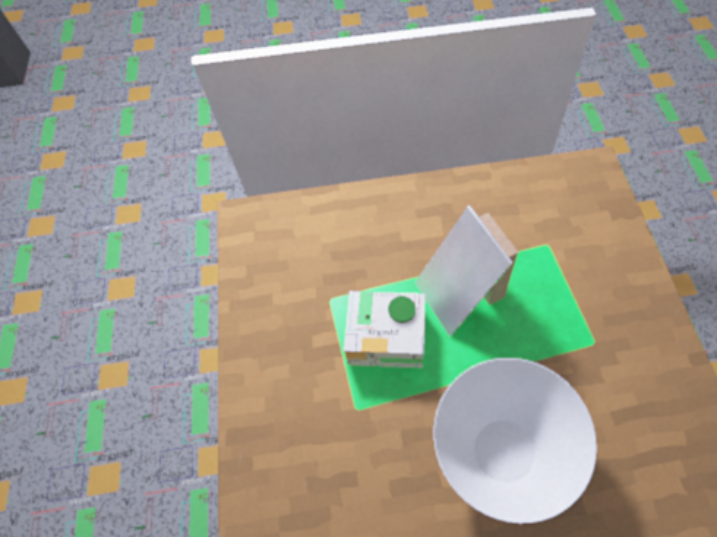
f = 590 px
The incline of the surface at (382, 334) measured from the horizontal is 0°.
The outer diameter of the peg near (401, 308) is 1.7 in.
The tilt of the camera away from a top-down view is 30°.
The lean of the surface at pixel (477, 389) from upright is 33°.
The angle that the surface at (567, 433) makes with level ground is 57°.
